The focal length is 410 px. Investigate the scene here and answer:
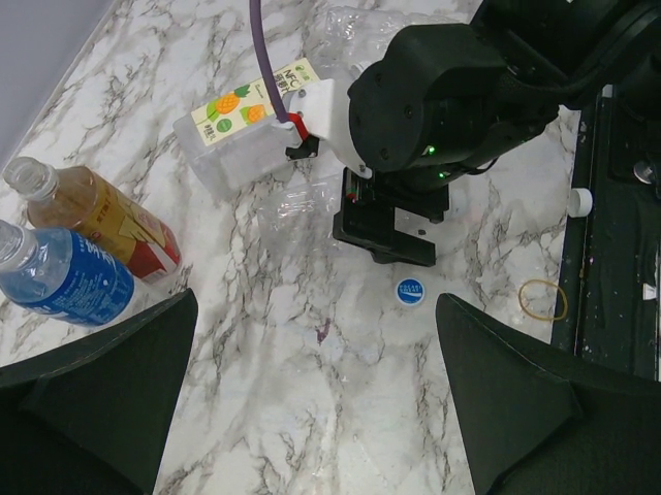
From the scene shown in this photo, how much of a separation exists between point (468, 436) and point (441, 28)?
0.186m

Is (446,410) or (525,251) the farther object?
(525,251)

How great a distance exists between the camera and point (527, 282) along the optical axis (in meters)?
0.396

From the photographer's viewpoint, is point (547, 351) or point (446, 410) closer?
point (547, 351)

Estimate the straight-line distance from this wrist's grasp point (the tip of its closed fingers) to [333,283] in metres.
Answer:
0.276

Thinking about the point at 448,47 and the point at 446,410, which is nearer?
the point at 448,47

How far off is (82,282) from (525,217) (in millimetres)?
409

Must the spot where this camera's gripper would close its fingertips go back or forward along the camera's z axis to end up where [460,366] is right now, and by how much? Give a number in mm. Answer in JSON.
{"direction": "back", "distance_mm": 25}

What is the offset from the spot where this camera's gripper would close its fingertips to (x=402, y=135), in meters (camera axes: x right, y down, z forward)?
(0.042, -0.079, 0.059)

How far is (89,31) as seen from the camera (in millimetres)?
639

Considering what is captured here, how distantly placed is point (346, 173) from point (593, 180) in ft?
0.940

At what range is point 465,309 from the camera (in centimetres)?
12.3

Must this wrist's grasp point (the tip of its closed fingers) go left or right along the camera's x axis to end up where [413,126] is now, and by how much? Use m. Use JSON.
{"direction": "right", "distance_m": 0.046}

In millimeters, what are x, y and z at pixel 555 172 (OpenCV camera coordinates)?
(240, -87, 437)

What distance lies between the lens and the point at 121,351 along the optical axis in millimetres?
97

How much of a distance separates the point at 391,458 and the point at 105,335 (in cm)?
32.0

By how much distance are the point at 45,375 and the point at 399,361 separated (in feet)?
1.119

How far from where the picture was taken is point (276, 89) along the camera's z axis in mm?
274

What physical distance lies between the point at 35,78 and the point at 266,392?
0.570m

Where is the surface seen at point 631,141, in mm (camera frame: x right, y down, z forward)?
(321, -120, 431)

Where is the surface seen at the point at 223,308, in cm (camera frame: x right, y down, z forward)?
(-11.8, 6.0, 43.1)

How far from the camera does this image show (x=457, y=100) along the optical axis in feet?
0.675

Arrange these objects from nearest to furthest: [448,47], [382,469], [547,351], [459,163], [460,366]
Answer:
1. [547,351]
2. [460,366]
3. [448,47]
4. [459,163]
5. [382,469]

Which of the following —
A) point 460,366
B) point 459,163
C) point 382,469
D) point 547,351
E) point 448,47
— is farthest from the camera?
point 382,469

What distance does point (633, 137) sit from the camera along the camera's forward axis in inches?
17.02

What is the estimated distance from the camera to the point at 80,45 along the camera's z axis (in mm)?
629

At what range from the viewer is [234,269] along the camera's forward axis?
0.446 metres
